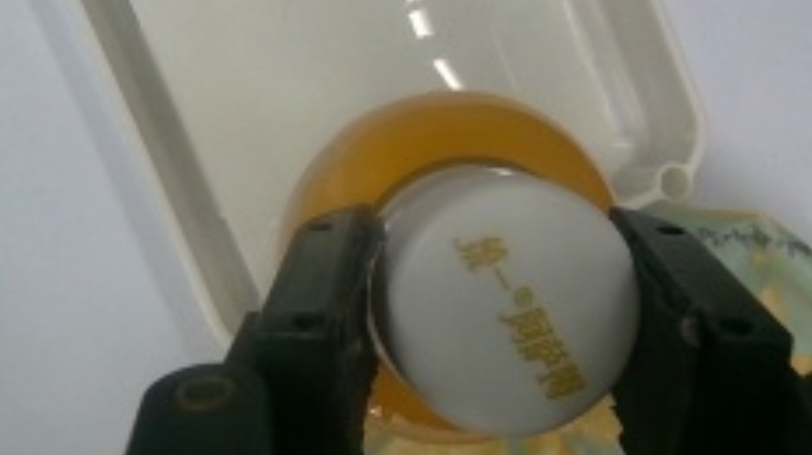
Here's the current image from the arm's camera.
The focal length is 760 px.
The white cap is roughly 3.2 centimetres across.
